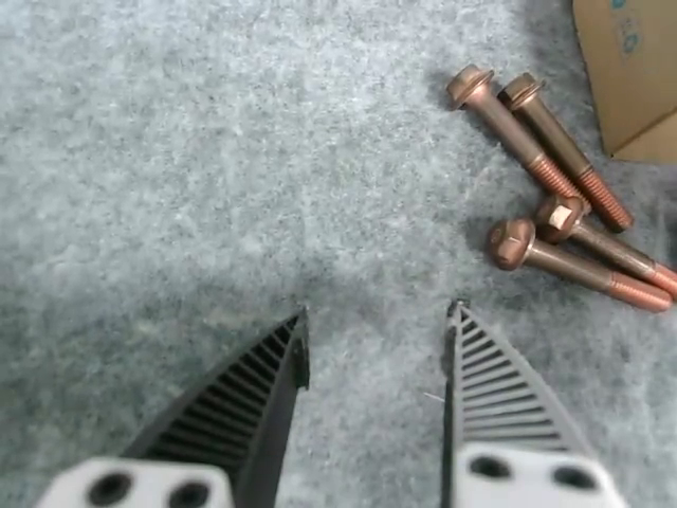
- pixel column 327, row 177 distance from viewpoint: 7.0 inches
- spatial distance pixel column 245, row 91 to the bolts seen at column 555, row 201: 4.9 inches
- closer: pixel column 42, row 239 or the bolts seen at column 555, row 201: Pixel column 42, row 239
- range pixel column 327, row 177 to pixel column 486, row 232: 2.5 inches
- lens-to-pixel column 194, row 85 distance: 7.1 inches
- pixel column 486, row 232 camera depth: 7.2 inches
- far object pixel column 245, row 91 vs pixel column 115, row 452: Pixel column 245, row 91
- line length pixel column 115, row 452 to pixel column 11, row 337: 1.8 inches
